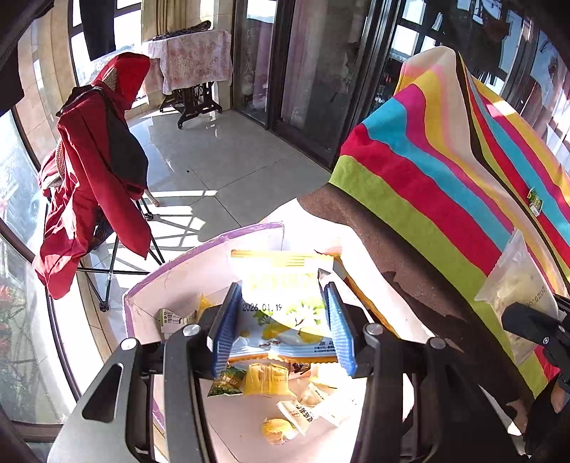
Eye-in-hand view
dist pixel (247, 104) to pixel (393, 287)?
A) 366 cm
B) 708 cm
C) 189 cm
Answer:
C) 189 cm
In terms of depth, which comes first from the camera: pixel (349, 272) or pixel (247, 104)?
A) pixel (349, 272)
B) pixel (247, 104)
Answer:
A) pixel (349, 272)
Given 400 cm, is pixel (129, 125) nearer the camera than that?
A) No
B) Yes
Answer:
B) Yes
